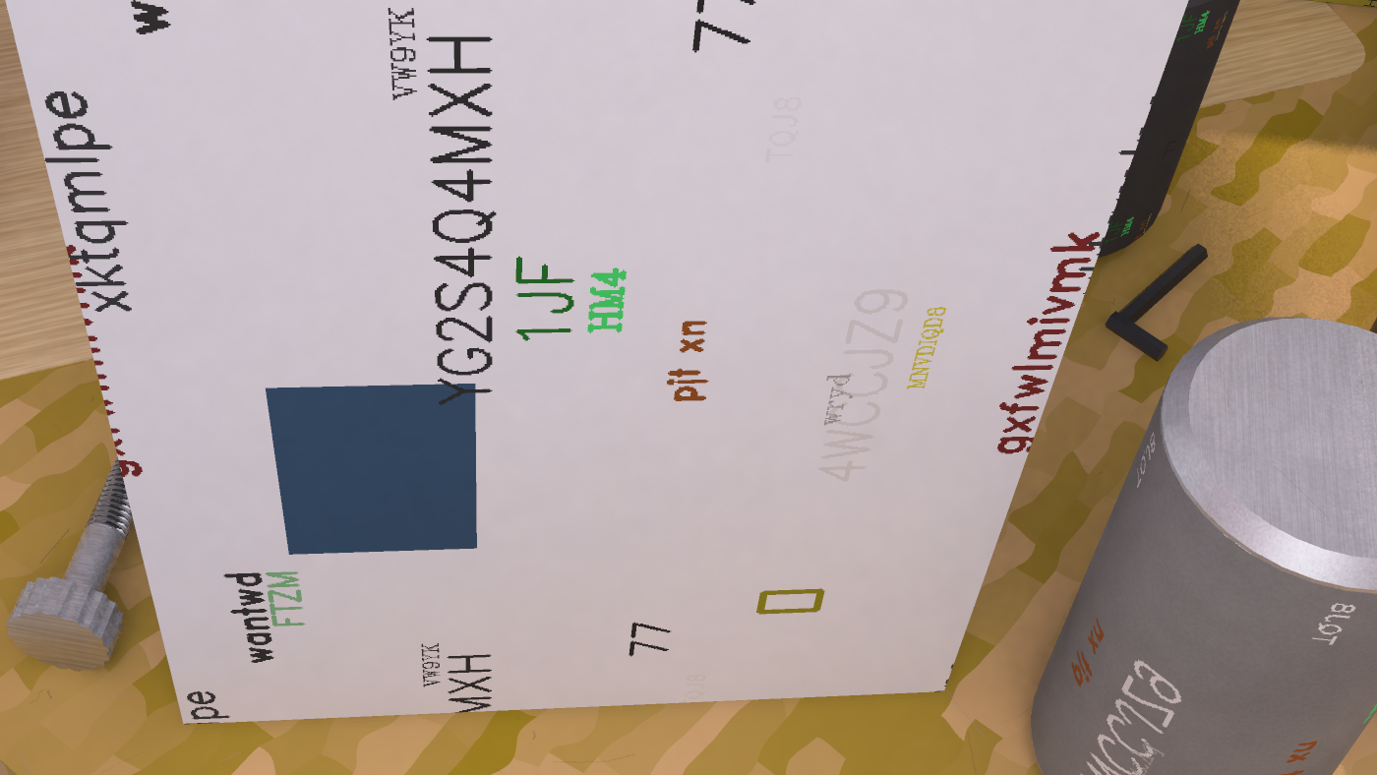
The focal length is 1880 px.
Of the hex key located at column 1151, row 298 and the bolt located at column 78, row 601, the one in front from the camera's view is the bolt.
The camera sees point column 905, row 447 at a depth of 14.8 in.
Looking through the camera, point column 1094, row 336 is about 20.9 in away.
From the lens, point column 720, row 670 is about 17.1 in away.
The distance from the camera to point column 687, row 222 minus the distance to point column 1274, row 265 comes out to -9.3 in.
